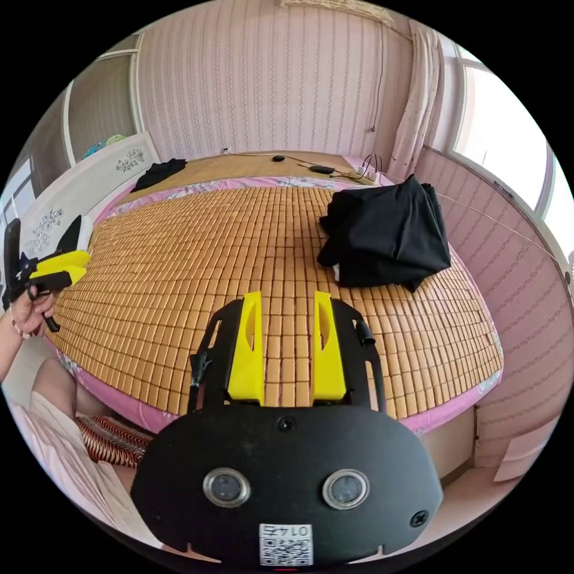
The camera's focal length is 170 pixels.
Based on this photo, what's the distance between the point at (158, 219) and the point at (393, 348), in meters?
1.234m

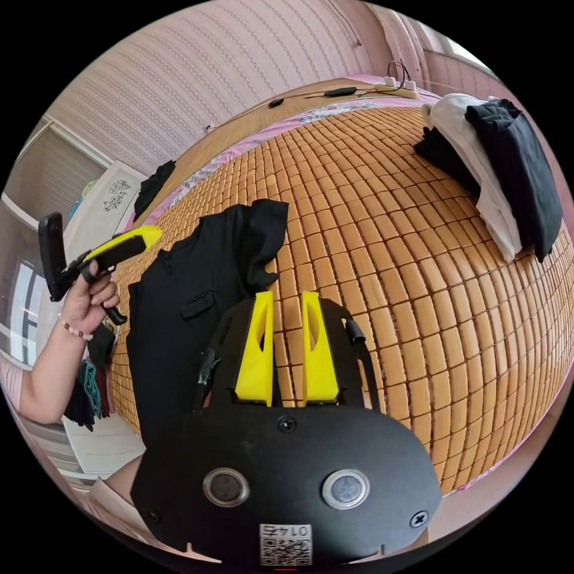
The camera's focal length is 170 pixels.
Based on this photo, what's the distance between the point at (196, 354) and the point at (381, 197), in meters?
0.494m

